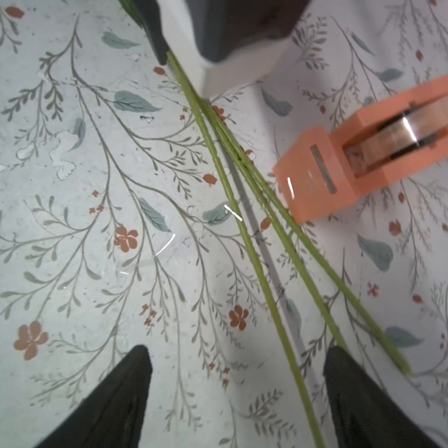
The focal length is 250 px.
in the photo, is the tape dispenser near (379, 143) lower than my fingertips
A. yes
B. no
B
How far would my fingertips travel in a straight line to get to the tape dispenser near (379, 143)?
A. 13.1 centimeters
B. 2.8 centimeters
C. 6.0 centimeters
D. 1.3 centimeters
A
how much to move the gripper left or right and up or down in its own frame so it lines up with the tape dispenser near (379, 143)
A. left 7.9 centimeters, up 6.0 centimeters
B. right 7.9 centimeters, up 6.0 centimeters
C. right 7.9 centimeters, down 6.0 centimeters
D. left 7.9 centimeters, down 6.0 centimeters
B
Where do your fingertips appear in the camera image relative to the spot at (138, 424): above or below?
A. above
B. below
A
